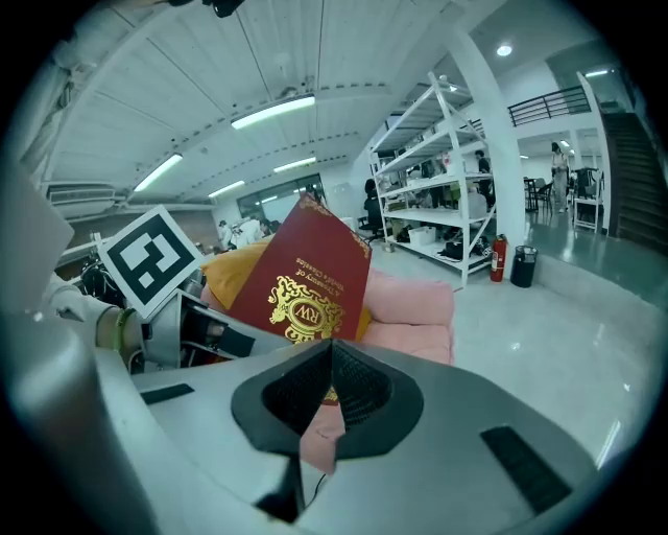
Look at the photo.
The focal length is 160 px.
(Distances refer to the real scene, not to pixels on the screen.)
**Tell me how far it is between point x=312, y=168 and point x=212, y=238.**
4.19 metres

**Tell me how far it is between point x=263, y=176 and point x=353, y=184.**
2.96 metres

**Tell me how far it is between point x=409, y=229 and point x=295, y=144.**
3.32 metres

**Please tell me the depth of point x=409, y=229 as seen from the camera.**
2.28 metres

